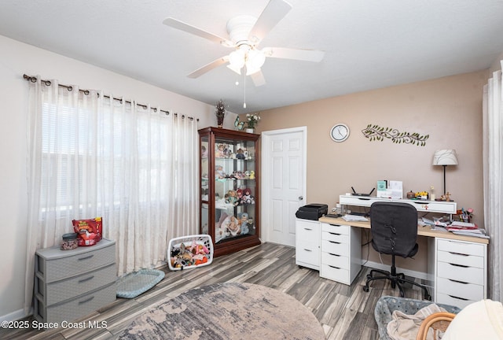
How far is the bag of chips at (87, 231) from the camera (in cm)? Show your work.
Edges: (73, 230), (102, 230)
Physical size ~ 29.4 cm
Apparent size = 102 - 73 = 29 px
Focal length ~ 220 px
Depth = focal length * physical size / apparent size = 220 * 29.4 / 29 = 223.0 cm
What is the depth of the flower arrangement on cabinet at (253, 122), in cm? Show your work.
Edges: (253, 113), (253, 128)
Physical size ~ 28.8 cm
Apparent size = 128 - 113 = 15 px
Depth = focal length * physical size / apparent size = 220 * 28.8 / 15 = 422.4 cm
